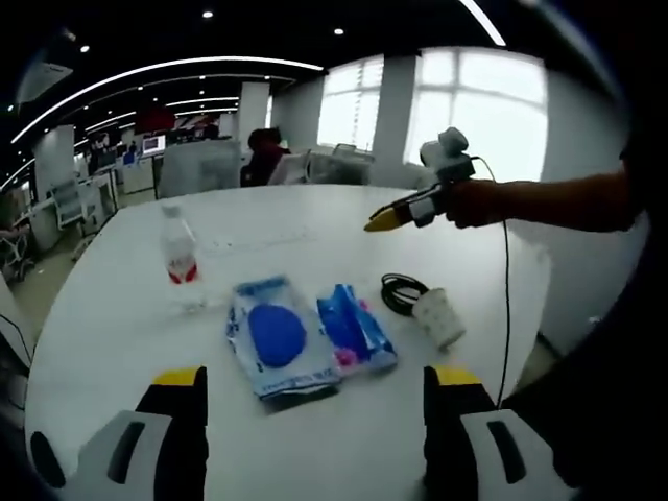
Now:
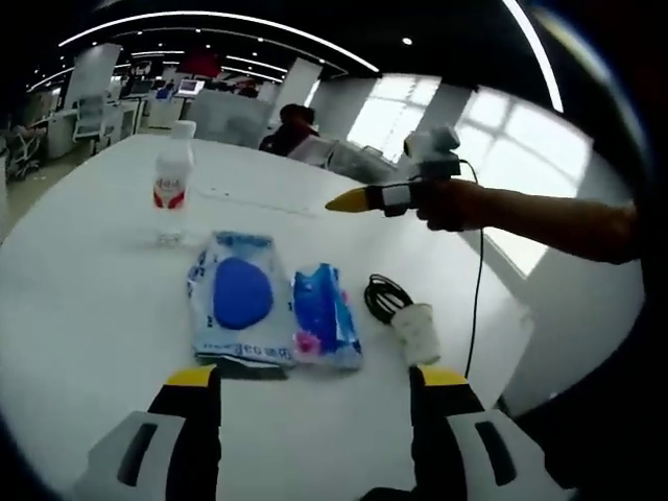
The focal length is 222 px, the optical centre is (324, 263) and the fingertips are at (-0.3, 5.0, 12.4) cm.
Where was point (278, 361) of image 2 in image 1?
[327, 381]
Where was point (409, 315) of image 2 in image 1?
[426, 303]
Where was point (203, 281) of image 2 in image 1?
[240, 335]
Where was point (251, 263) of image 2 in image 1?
[275, 305]
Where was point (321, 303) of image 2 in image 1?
[346, 320]
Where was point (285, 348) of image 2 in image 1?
[329, 369]
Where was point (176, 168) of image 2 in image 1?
[181, 245]
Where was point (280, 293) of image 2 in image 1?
[309, 323]
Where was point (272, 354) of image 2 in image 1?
[320, 377]
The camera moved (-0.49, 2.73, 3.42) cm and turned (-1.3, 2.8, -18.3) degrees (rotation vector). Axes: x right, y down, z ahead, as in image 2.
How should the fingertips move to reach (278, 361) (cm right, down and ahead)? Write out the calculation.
In image 1: (327, 381)
Lens distortion: small
Corrected for the turn = (327, 381) rotated by (1.3, -2.8, 18.3) degrees = (280, 369)
Disparity in y = 369 - 361 = 8 px, too small to triangulate
Estimated depth ≈ 20.5 cm
Right of the camera ≈ -4.7 cm
Down from the camera ≈ 9.9 cm
Offset = (right, down, depth) - fingertips = (-4.7, 9.9, 20.5) - (-0.3, 5.0, 12.4) = (-4.4, 4.9, 8.1) cm
Would the fingertips close on that exact spot? no
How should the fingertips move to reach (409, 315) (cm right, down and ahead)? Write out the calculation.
In image 1: (426, 303)
Lens distortion: too large to triangulate
Estimated depth ≈ 30.9 cm
Right of the camera ≈ 12.7 cm
Down from the camera ≈ 7.8 cm
Offset = (right, down, depth) - fingertips = (12.7, 7.8, 30.9) - (-0.3, 5.0, 12.4) = (13.0, 2.8, 18.5) cm
Would the fingertips close on that exact spot? no
